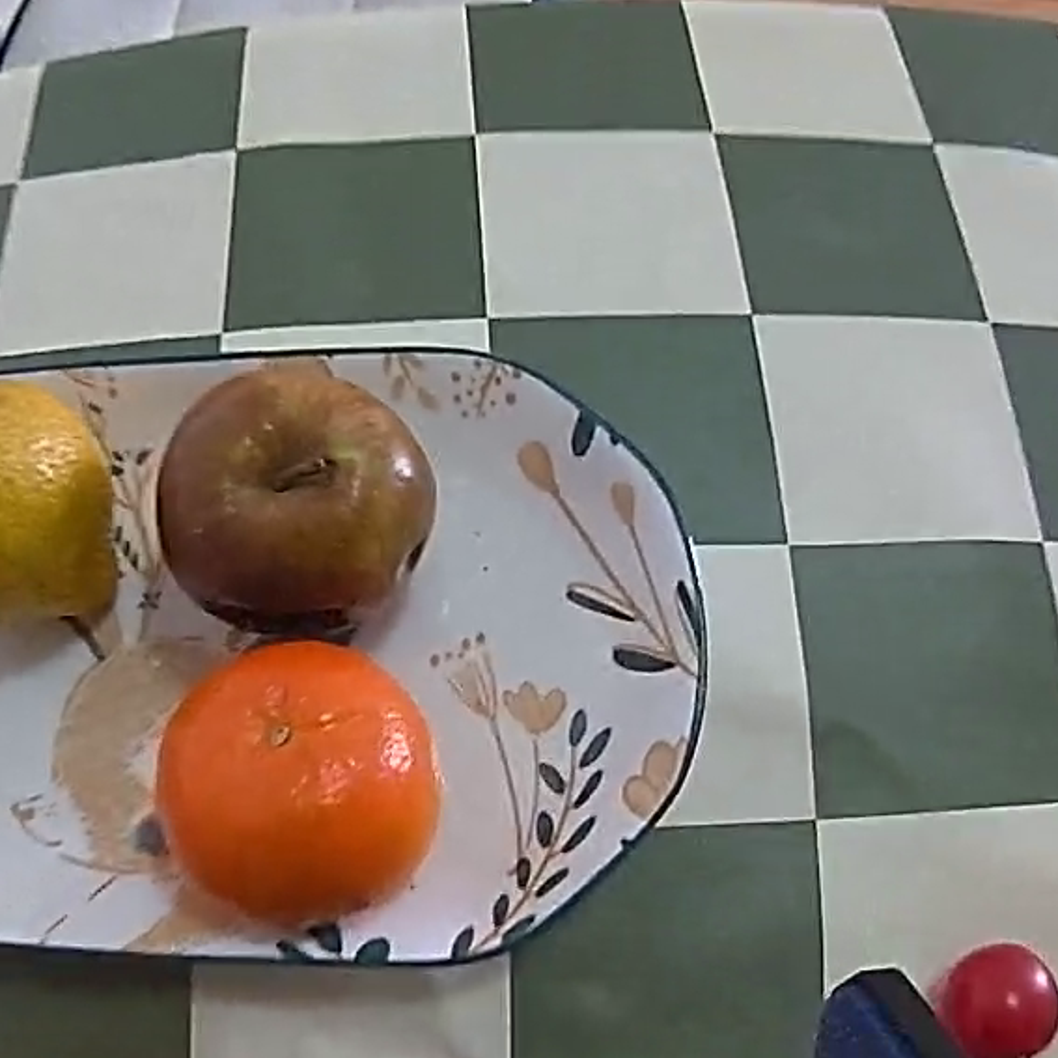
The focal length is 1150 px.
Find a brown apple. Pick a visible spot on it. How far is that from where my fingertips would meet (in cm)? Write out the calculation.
Where the fingertips would meet: at (378, 976), depth ≈ 12.9 cm
Brown apple: at (299, 495), depth ≈ 24.9 cm
Ahead = object depth − fingertip depth = 24.9 − 12.9 = 12.0 cm
Right of the fingertips ≈ -1.6 cm
Down from the fingertips ≈ -7.2 cm
Total distance = √(ahead² + right² + down²) = √(12.0² + (-1.6)² + (-7.2)²) = 14.1 cm
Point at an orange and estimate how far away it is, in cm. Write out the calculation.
Position in the image: (299, 779)
Edges: (163, 822), (434, 743)
Size in pixels = √((434 − 163)² + (822 − 743)²) = 282 px
Actual size ≈ 6.0 cm
Distance from the camera = focal length × actual size / size in pixels = 1150 × 6.0 / 282 = 24.5 cm
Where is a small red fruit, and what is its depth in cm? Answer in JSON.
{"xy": [1001, 1001], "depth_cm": 23.6}
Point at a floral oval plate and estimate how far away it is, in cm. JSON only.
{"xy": [577, 530], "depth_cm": 29.0}
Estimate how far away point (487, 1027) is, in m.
0.270
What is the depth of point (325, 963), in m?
0.252
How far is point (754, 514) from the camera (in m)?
0.301
